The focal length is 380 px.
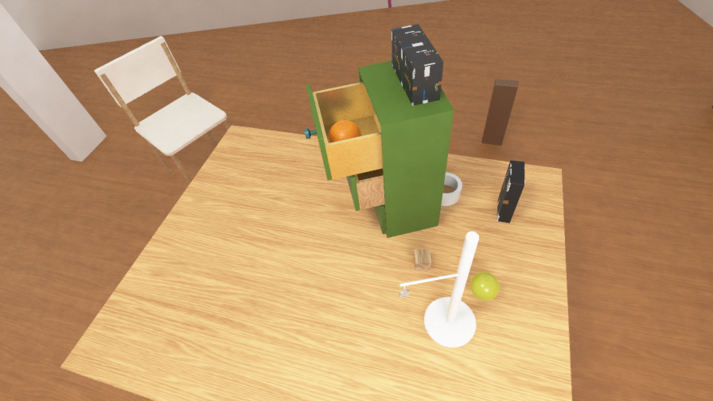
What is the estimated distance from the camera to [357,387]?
0.915 metres

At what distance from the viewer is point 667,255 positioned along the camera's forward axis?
6.631ft

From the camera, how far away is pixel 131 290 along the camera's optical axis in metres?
1.134

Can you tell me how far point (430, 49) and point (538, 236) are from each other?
64.7 centimetres

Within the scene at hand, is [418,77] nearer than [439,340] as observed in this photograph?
Yes

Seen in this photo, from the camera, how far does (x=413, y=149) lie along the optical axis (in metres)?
0.898

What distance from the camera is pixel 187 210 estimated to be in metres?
1.308

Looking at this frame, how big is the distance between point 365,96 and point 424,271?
51.0 cm

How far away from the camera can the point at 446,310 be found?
997 millimetres

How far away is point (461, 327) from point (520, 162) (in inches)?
18.86

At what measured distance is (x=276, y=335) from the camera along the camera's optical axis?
3.318ft

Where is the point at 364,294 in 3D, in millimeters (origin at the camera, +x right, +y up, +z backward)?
(21, -261, -1060)

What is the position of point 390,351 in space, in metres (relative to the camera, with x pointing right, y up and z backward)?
(0.085, -0.378, -0.960)

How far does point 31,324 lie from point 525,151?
3.126 metres

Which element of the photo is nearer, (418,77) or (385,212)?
(418,77)

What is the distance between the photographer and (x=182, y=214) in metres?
1.299

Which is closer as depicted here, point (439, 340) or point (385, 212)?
point (439, 340)
